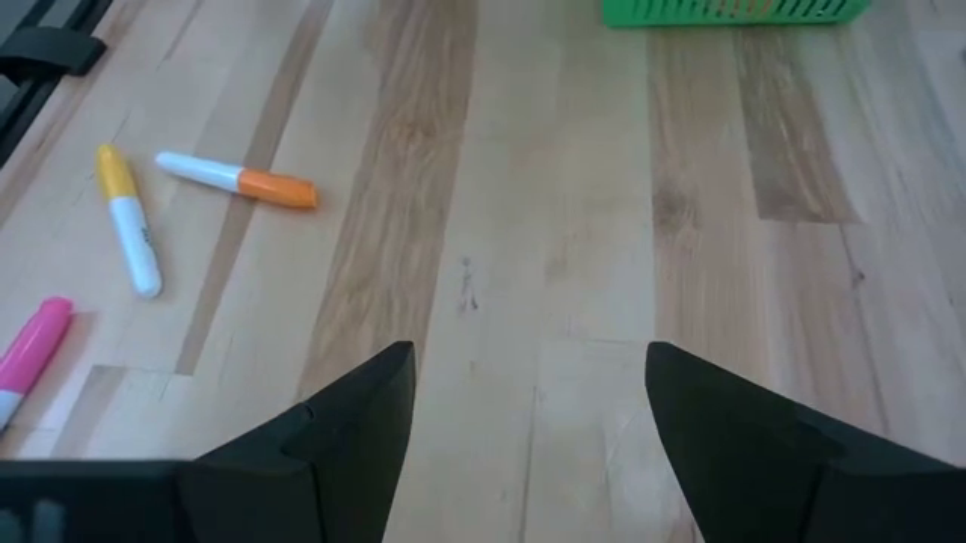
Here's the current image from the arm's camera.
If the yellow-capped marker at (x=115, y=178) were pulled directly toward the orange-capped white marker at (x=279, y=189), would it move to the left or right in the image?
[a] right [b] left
[a] right

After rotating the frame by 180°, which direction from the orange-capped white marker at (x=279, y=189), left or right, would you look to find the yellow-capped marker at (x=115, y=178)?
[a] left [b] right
[b] right

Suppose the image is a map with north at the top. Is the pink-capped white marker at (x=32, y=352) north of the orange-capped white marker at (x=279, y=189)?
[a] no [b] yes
[a] no

